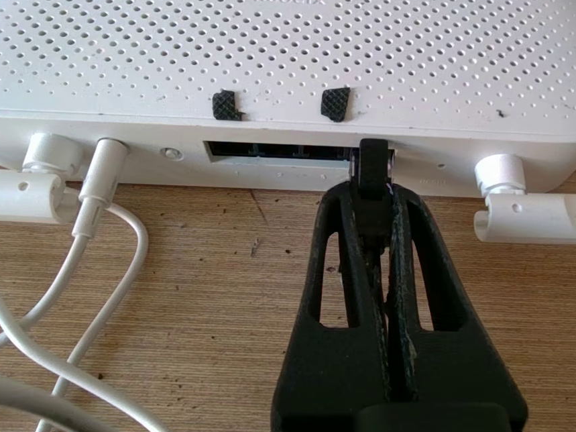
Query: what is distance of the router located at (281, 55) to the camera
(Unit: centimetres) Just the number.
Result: 12.8
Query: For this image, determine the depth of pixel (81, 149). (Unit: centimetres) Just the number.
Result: 13.9
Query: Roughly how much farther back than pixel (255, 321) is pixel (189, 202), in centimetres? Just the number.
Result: 2.1
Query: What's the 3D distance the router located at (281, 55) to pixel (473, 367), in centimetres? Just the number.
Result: 9.8
